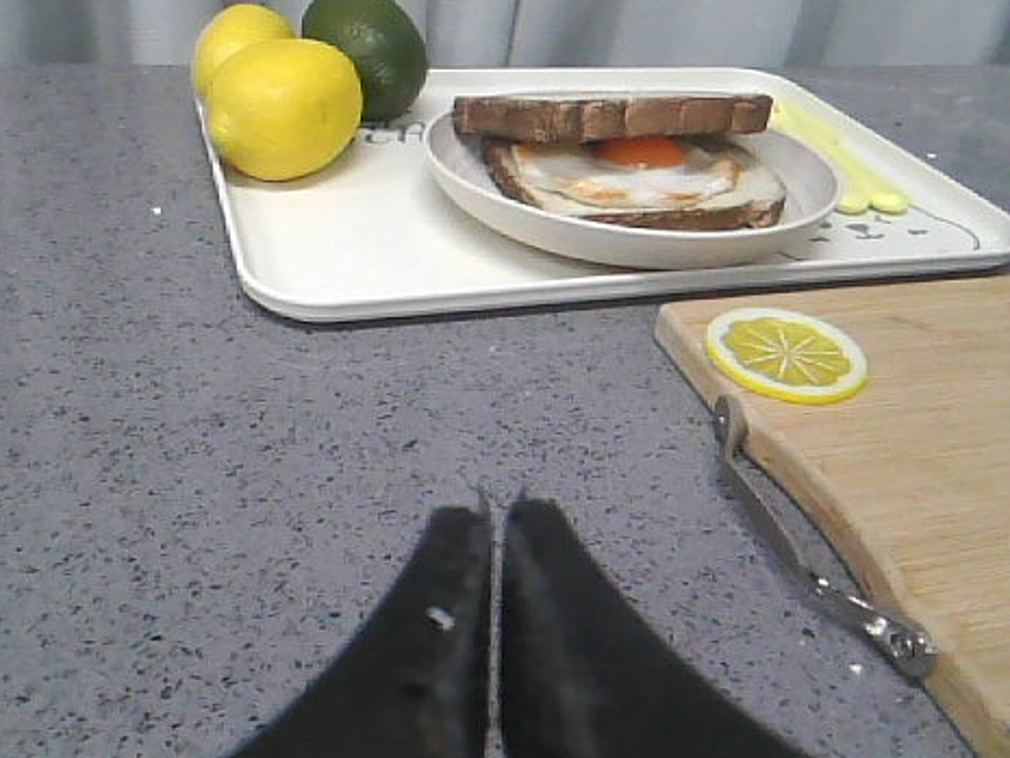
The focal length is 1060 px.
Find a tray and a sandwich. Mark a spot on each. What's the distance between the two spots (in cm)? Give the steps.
Tray: pixel (352, 242), depth ~ 46.6 cm
Sandwich: pixel (644, 161), depth ~ 49.3 cm
Offset in the image plane ~ 13.7 cm
Depth offset = 49.3 - 46.6 = 2.7 cm
Total distance = sqrt(offset in the image plane**2 + depth offset**2) = sqrt(13.7**2 + 2.7**2) = 14.0 cm
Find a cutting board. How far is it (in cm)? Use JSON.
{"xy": [995, 487], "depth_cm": 33.5}
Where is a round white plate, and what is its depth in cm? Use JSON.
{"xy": [502, 220], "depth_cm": 44.9}
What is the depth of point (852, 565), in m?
0.313
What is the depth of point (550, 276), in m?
0.459
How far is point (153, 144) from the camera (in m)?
0.545
